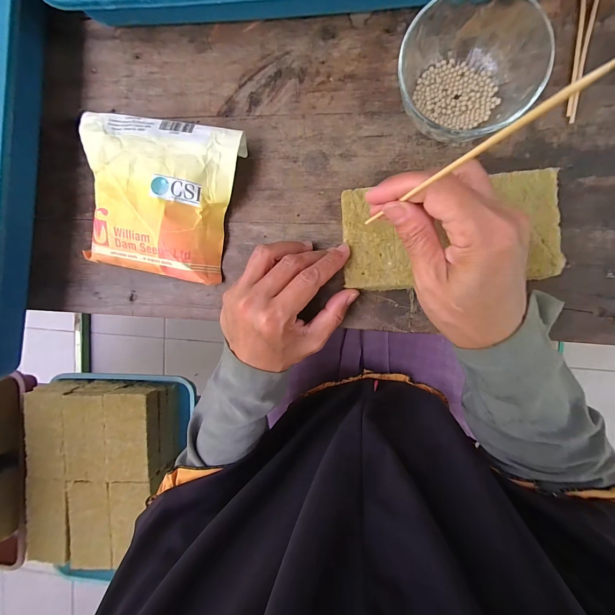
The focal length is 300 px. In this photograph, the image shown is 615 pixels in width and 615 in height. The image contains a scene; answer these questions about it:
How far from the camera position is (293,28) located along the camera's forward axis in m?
0.245

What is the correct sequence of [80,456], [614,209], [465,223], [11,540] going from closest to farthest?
[465,223] < [614,209] < [80,456] < [11,540]

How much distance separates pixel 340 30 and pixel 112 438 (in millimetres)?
640

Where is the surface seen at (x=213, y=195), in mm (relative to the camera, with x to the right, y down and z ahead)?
(-76, -90, 241)

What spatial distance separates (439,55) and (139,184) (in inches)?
9.62

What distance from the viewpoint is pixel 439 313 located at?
0.577 ft

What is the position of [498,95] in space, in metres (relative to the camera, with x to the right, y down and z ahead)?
(0.138, -0.152, 0.214)

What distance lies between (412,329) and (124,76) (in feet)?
1.097

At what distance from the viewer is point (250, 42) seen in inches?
9.84

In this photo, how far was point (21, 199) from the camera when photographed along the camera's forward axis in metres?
0.255

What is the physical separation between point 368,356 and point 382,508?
23.0 cm

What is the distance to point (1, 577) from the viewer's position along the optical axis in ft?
3.953

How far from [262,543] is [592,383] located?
1098mm

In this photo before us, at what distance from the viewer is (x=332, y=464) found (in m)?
0.250

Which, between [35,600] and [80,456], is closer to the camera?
[80,456]

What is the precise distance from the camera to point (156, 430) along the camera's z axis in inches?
20.99

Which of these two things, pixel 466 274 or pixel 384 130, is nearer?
pixel 466 274

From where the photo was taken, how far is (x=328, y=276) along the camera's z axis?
0.214 meters

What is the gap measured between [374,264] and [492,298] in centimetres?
8.8

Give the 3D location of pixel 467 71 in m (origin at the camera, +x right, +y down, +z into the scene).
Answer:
(0.118, -0.175, 0.221)

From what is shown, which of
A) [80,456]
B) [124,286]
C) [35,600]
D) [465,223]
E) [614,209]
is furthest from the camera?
[35,600]

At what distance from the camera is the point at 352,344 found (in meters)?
0.431

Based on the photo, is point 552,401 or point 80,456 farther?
point 80,456
